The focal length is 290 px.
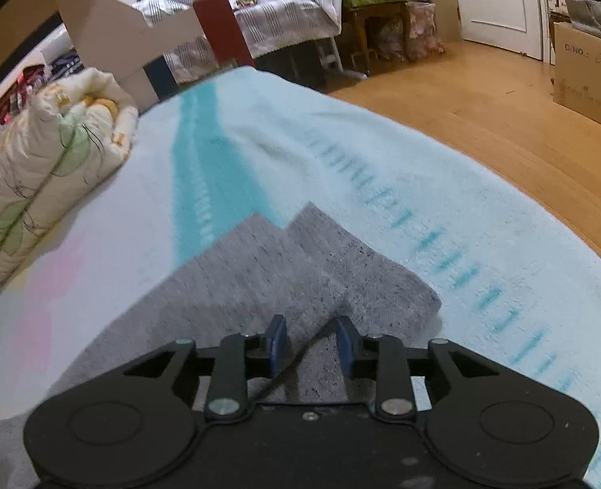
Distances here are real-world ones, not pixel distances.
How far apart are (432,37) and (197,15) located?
1.41 m

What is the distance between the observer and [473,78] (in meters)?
1.09

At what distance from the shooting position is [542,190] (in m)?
0.57

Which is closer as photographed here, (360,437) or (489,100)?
(360,437)

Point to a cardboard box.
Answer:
(588,78)

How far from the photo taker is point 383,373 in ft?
0.22

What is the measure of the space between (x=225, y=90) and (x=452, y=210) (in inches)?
27.02

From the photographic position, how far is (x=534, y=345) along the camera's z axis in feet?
0.38

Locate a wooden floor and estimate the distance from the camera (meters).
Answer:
[482, 122], 0.830 meters

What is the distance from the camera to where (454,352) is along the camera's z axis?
0.242 ft

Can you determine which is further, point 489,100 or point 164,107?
point 489,100

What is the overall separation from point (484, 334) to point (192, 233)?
10.64 inches

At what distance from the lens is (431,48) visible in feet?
4.52

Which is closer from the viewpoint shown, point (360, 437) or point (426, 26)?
point (360, 437)

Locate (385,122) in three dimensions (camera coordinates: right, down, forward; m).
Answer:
(0.099, -0.145, 0.313)

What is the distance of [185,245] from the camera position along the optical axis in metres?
0.28

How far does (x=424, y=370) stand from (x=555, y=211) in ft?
2.44

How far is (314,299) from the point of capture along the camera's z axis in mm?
151

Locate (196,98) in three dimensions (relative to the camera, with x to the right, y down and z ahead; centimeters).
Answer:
(-29.4, -41.1, 71.7)
